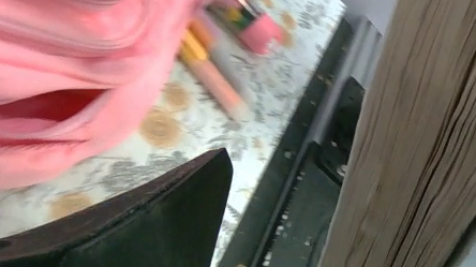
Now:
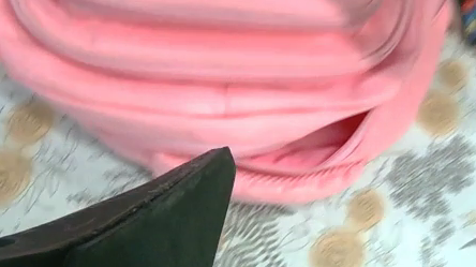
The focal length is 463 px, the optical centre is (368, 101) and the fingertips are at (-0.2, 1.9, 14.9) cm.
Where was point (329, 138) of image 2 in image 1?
[50, 112]
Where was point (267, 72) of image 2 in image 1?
out of view
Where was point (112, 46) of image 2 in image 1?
out of view
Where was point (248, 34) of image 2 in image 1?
out of view
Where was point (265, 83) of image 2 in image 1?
out of view
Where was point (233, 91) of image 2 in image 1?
out of view
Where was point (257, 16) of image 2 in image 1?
out of view
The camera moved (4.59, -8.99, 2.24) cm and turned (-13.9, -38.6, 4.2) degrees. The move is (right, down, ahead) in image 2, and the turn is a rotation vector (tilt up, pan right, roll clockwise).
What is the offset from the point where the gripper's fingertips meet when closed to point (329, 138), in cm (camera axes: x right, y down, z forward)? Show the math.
In image 1: (50, 112)
Lens distortion: small
Without the rotation = (50, 112) rotated by (13.9, 38.6, -4.2) degrees = (398, 11)
Parallax in y = 11 - 138 = -127 px
Pixels from centre = 11 - 101 = -90 px
Depth = (focal length * move down - pixels from centre * move ahead) / parallax = (463 * (-8.99) - (-90) * 2.24) / (-127) = (-4162.37 - (-201.6)) / (-127) = -3960.77 / (-127) = 31.2 cm
Right of the camera = (x - centre x) * depth / focal length = (329 - 368) * 31.2 / 463 = -2.6 cm
Down from the camera = (y - centre y) * depth / focal length = (138 - 101) * 31.2 / 463 = 2.5 cm
Offset = (right, down, depth) - fingertips = (-2.6, 2.5, 31.2) - (-0.2, 1.9, 14.9) = (-2.4, 0.6, 16.3) cm
Between the fingers? no
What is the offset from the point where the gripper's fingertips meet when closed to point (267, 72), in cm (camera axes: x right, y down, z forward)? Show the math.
In image 1: out of view, so can't triangulate
Depth ~ 28.5 cm
Right of the camera = (x - centre x) * depth / focal length = (267 - 368) * 28.5 / 463 = -6.2 cm
Down from the camera = (y - centre y) * depth / focal length = (72 - 101) * 28.5 / 463 = -1.8 cm
Offset = (right, down, depth) - fingertips = (-6.2, -1.8, 28.5) - (-0.2, 1.9, 14.9) = (-6.0, -3.7, 13.6) cm
Between the fingers? no
